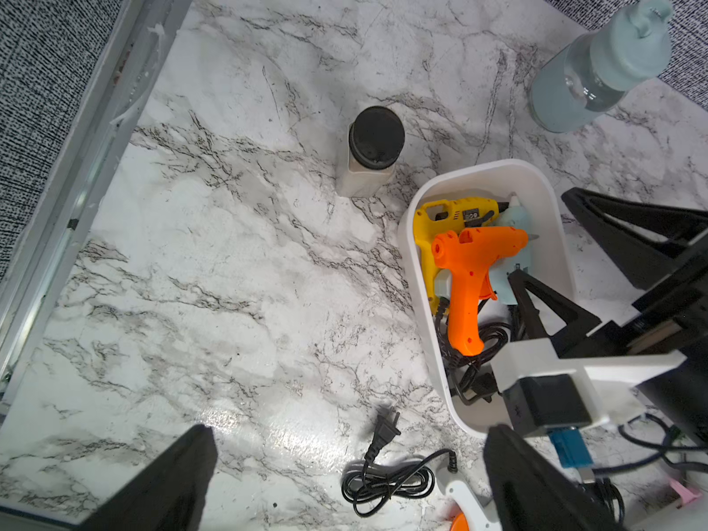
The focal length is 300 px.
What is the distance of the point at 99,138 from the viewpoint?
0.304m

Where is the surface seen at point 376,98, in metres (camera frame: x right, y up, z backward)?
(0.025, 0.175, -0.338)

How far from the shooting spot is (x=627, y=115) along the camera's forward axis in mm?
403

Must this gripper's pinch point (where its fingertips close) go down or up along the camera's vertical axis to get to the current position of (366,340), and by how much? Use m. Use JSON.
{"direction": "down", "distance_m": 0.027}

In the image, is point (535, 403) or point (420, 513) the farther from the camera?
point (420, 513)

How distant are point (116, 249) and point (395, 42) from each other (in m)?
0.363

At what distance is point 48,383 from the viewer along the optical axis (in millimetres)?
271

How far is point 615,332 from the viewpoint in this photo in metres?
0.200

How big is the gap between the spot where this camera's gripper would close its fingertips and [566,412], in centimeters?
13.6

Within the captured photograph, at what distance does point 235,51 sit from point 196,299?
245 millimetres

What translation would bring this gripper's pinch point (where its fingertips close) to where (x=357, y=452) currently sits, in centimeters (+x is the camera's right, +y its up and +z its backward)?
(0.7, -14.3, -23.2)

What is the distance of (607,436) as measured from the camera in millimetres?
390

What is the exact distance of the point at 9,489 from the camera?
264mm

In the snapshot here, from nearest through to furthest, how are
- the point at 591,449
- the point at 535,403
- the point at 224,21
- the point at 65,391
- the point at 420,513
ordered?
the point at 535,403, the point at 65,391, the point at 224,21, the point at 420,513, the point at 591,449

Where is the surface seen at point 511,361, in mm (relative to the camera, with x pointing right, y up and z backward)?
(90, -52, -173)

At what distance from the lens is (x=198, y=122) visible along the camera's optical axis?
11.86 inches

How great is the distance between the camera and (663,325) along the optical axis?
177 millimetres

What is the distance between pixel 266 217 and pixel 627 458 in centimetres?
54.1

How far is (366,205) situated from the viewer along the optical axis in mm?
334

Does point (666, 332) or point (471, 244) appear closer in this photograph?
point (666, 332)

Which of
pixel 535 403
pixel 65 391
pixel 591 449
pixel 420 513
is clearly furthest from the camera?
pixel 591 449

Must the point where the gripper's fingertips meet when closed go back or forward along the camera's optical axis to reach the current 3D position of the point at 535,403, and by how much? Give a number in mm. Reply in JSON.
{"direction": "forward", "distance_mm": 67}

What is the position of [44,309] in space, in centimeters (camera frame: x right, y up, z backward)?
(-30.2, -4.0, -28.0)

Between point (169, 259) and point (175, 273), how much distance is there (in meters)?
0.015

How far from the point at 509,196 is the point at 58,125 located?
0.487 metres

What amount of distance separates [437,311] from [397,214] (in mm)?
110

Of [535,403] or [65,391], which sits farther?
[65,391]
